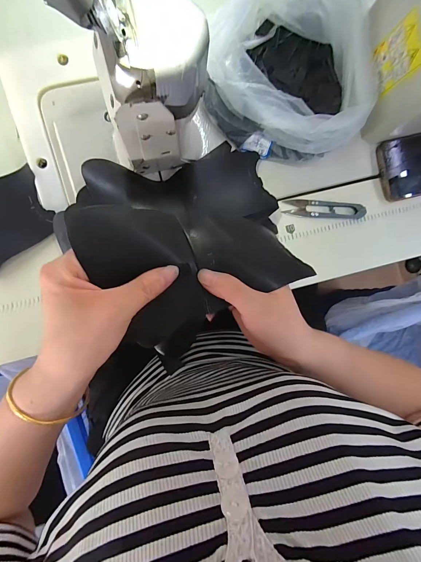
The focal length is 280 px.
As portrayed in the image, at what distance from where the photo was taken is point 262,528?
15.4 cm

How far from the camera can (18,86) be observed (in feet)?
1.04

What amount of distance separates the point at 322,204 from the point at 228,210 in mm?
143

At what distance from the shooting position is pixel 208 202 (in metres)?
0.30

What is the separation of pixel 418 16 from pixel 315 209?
0.19 meters

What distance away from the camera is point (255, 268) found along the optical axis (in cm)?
25.6

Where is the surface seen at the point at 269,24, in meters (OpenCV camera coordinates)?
(0.064, -0.279, 0.305)

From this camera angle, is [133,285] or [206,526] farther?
[133,285]

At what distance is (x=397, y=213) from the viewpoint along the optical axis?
0.37m

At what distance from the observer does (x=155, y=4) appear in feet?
0.53

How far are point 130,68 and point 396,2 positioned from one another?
0.29 m

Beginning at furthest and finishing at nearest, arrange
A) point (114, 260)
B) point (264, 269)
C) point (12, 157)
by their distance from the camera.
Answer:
point (12, 157), point (264, 269), point (114, 260)

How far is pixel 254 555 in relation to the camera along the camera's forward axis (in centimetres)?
14.4

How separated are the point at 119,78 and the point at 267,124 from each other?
17.4cm

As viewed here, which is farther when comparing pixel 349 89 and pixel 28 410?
pixel 349 89

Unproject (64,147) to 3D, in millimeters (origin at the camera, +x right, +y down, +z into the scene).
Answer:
(-166, -153, 320)

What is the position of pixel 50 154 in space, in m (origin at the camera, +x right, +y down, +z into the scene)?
(-0.186, -0.147, 0.327)

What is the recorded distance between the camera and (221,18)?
269 mm

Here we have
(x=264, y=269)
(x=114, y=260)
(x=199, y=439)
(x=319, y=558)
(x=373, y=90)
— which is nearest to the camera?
(x=319, y=558)

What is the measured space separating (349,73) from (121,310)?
34.9cm

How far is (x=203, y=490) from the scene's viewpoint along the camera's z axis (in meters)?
0.17

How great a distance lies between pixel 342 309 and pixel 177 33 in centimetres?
57.2

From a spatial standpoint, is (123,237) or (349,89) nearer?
(123,237)
